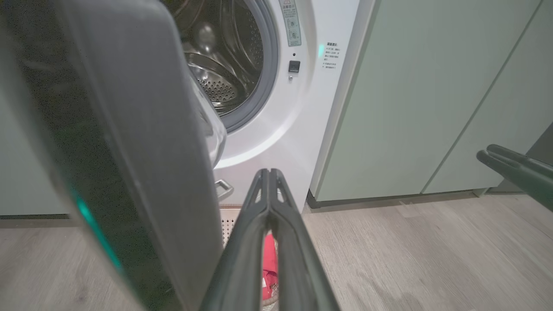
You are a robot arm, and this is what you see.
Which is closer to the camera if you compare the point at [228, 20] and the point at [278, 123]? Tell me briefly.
The point at [228, 20] sits closer.
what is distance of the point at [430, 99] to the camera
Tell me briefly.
0.527 m.
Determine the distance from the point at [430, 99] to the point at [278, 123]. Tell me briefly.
It's about 0.391 m.
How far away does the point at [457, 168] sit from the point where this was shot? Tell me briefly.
0.723 m.
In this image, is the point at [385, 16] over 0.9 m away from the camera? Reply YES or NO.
NO
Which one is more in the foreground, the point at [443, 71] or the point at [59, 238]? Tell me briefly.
The point at [443, 71] sits closer.
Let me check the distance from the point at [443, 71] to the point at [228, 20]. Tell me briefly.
Roughly 0.493 m in a straight line.
